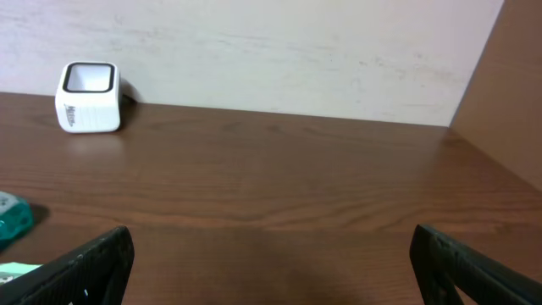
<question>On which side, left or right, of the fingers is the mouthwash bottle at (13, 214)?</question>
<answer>left</answer>
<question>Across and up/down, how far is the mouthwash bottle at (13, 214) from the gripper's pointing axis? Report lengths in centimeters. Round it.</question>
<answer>24 cm left and 9 cm down</answer>
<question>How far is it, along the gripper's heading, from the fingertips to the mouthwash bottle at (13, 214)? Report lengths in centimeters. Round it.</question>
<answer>~14 cm</answer>
